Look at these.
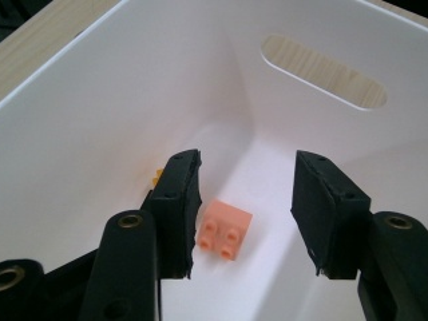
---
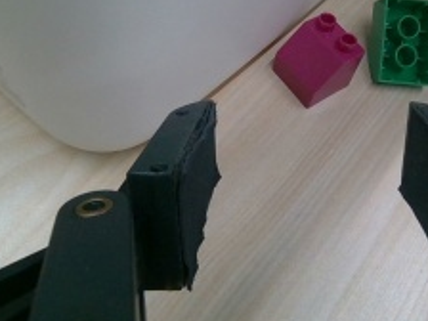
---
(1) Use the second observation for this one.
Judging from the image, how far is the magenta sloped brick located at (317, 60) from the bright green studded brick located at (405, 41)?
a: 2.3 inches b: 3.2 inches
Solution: a
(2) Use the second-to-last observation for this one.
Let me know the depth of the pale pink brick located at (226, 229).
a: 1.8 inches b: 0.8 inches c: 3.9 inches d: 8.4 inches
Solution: d
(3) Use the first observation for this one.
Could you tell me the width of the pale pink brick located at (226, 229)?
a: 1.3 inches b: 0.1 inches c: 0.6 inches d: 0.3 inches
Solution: a
